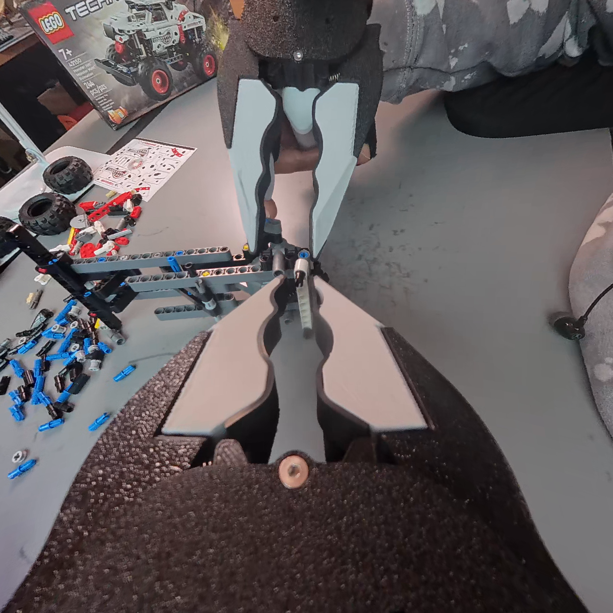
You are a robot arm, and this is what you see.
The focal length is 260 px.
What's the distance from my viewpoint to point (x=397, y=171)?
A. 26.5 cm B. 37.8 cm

A.

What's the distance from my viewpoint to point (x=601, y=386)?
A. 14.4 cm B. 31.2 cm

A.

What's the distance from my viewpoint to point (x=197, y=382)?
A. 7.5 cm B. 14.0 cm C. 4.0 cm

A.

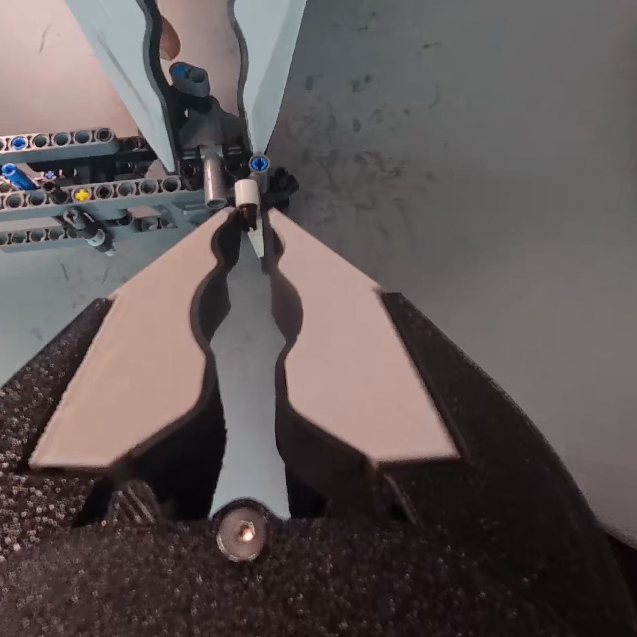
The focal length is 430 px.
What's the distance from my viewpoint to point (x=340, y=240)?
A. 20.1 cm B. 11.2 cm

A.

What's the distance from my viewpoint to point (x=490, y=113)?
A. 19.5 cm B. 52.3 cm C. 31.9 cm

A.

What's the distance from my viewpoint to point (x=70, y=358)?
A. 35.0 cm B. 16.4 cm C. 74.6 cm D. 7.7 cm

D.

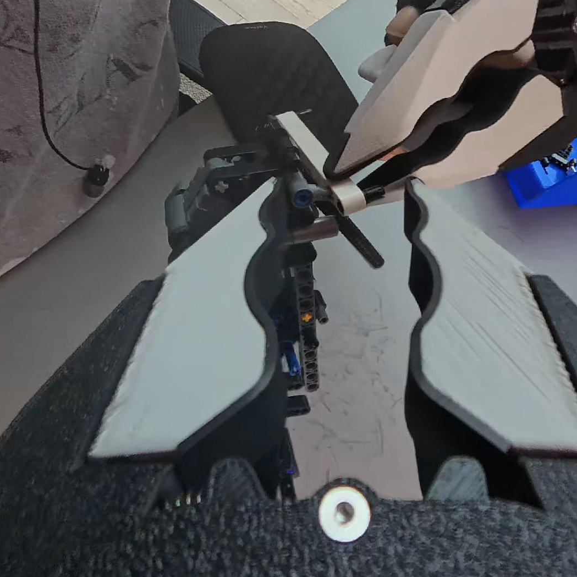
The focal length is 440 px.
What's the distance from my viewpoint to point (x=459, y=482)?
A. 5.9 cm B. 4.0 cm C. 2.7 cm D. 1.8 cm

A.

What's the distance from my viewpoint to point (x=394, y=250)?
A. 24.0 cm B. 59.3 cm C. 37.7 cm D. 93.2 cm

C.

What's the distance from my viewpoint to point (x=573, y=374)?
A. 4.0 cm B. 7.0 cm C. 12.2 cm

B.

